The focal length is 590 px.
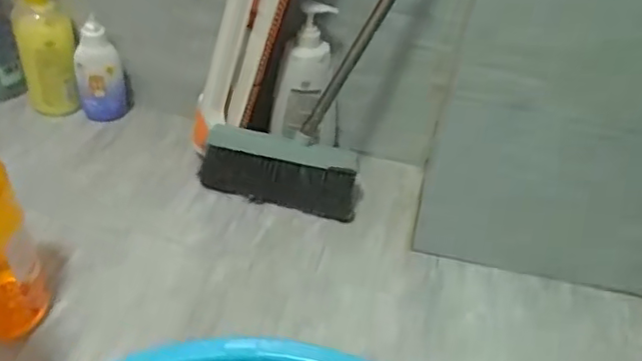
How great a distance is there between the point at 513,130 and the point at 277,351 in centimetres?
39.3

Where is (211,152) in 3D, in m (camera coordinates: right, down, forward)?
(-0.168, -0.043, 0.911)

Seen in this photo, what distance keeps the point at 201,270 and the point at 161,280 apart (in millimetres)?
52

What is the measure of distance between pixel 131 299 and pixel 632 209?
0.64 metres

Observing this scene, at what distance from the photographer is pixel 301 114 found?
952 millimetres

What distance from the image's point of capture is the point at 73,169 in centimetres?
95.0

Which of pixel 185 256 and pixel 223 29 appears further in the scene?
pixel 223 29

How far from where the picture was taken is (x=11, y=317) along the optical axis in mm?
710

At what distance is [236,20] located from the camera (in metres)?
0.90

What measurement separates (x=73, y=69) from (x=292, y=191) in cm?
42.7

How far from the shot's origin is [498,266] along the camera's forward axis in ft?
2.78

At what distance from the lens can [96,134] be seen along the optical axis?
100.9 centimetres

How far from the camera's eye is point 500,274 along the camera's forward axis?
33.23 inches

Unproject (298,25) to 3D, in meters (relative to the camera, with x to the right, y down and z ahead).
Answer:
(-0.032, -0.221, 0.845)

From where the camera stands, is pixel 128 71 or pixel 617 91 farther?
pixel 128 71

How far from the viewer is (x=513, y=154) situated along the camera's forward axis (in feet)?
2.42

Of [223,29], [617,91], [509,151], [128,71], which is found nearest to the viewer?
[617,91]

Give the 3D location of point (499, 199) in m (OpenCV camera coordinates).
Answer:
(0.239, 0.025, 0.784)

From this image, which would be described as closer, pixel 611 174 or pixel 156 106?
pixel 611 174

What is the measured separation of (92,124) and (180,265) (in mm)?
375

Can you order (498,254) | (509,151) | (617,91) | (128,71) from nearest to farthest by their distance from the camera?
(617,91) → (509,151) → (498,254) → (128,71)

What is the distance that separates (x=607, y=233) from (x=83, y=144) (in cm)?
81.3

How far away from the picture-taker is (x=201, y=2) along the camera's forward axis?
3.071 ft
